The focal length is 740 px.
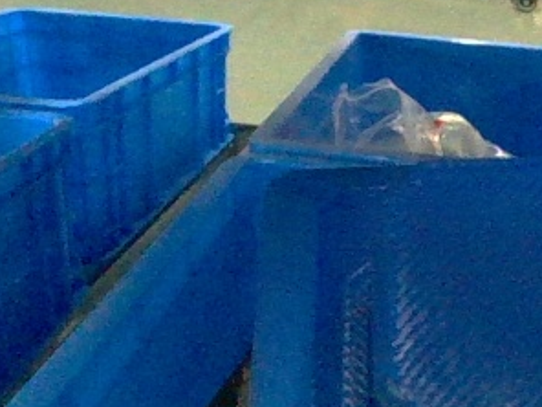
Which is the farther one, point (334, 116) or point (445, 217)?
point (334, 116)

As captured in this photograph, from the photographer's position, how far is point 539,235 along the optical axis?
0.221 feet

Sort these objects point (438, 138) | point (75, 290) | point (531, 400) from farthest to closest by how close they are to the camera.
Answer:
point (438, 138) → point (75, 290) → point (531, 400)

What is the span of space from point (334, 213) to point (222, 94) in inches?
38.28

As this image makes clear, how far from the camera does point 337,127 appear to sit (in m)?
0.776

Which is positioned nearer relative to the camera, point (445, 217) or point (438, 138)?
point (445, 217)

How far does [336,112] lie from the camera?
800 millimetres

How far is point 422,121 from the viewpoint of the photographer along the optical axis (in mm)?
754

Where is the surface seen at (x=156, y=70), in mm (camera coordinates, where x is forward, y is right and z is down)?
(808, -117, -141)

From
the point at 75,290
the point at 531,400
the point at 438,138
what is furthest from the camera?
the point at 438,138

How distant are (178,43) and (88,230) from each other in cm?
42.4

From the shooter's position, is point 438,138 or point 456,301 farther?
point 438,138

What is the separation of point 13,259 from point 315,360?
543 mm

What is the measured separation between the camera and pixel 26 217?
0.584 m

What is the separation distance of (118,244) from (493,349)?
28.48 inches

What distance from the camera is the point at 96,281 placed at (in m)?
0.714

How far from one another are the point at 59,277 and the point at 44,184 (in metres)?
0.084

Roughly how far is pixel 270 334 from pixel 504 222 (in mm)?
24

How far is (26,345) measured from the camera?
60.0 centimetres

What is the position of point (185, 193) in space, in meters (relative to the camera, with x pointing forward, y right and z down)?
(0.905, -0.097, -0.013)

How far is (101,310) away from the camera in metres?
0.362

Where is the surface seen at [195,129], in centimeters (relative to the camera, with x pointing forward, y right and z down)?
(94.2, -9.0, -9.3)

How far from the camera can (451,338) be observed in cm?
6.2
